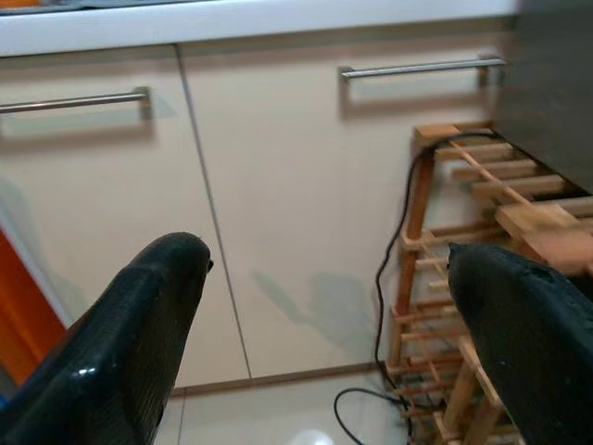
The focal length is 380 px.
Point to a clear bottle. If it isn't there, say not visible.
not visible
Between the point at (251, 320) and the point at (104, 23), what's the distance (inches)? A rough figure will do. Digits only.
20
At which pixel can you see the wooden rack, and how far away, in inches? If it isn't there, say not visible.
(537, 219), 12 inches
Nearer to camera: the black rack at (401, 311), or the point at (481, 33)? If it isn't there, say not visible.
not visible
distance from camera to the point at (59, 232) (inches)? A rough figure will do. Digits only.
21
